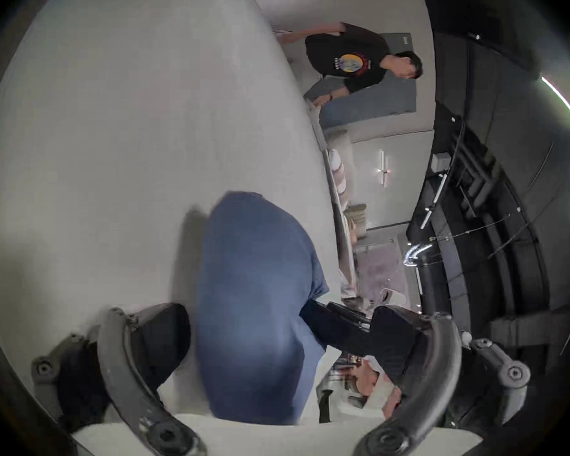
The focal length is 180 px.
[request] Depth check: is the surface at (268, 154) in front of the surface at (360, 136) from the camera's point of view? (Y/N)
[reply] Y.
[request] Need depth of the surface at (288, 145) from the camera. I need it in m. Digits only.
[reply] 0.36
[request] Camera-to-surface at (410, 96) range in m? Digits only.
[reply] 1.99
[request] Let me know the depth of the surface at (221, 123). I need it in m. Digits only.
[reply] 0.15
[request] Of the surface at (350, 109) and the surface at (367, 224), which one is farther from the camera?
[reply] surface at (367, 224)
[request] If I drew a straight line from the surface at (221, 123) to the surface at (288, 145), how long would it be in m? Digits only.
[reply] 0.24
